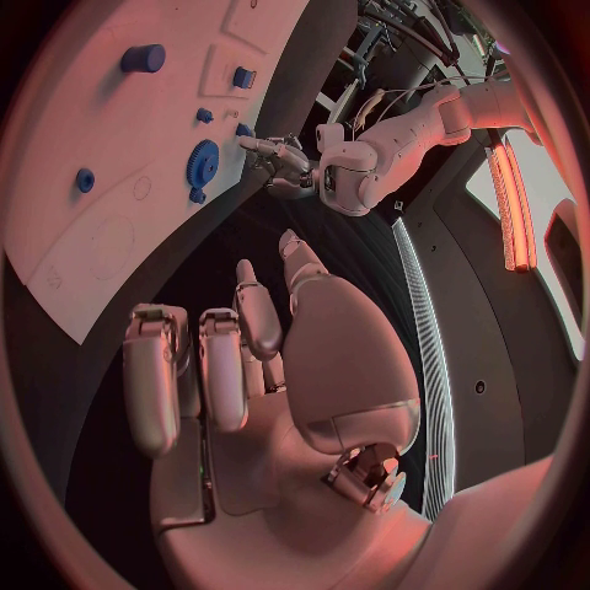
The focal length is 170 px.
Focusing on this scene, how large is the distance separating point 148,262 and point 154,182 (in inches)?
4.23

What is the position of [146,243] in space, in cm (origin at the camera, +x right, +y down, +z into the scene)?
(-19.3, -5.5, 16.9)

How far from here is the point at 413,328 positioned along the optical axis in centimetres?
129.9

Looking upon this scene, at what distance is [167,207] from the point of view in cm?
17.8

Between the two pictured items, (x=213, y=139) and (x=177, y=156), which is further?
(x=213, y=139)

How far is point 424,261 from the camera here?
4.983 feet

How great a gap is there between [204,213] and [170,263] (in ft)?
0.349

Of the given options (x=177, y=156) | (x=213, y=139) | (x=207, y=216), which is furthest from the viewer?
(x=207, y=216)

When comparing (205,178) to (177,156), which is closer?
(177,156)

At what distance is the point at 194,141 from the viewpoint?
158 millimetres

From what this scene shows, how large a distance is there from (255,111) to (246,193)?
0.775ft

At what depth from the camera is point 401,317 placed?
125.1cm

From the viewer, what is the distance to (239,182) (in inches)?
14.43

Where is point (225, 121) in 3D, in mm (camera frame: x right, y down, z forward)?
(-97, -208, 184)

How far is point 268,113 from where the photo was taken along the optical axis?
0.910 feet

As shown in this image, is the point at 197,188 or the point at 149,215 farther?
the point at 197,188

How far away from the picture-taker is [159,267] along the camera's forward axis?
0.230 meters

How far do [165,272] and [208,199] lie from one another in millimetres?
137

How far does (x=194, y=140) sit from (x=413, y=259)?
88.17 inches

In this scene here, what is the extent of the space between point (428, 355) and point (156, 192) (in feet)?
5.556

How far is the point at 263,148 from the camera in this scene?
23.3 centimetres

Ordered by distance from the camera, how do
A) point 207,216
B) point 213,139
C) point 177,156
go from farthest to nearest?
1. point 207,216
2. point 213,139
3. point 177,156

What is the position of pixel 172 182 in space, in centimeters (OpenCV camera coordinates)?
(-15.3, -11.6, 16.3)
